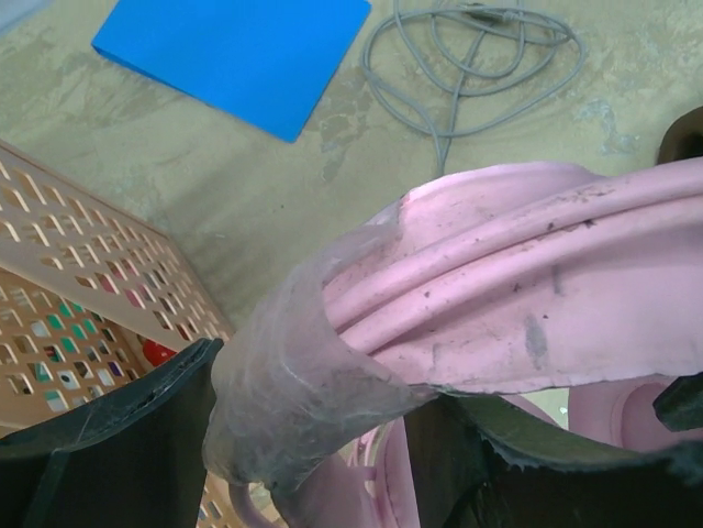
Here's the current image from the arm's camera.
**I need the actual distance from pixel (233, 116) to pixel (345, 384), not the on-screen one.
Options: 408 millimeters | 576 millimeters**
408 millimeters

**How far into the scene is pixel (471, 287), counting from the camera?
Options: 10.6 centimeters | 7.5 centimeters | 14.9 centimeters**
7.5 centimeters

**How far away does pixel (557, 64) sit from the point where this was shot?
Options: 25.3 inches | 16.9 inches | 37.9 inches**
16.9 inches

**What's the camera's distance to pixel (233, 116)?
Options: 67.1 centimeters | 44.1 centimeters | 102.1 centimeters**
44.1 centimeters

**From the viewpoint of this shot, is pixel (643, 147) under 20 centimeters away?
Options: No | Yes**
No

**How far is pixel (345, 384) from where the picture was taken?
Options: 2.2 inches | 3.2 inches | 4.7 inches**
3.2 inches

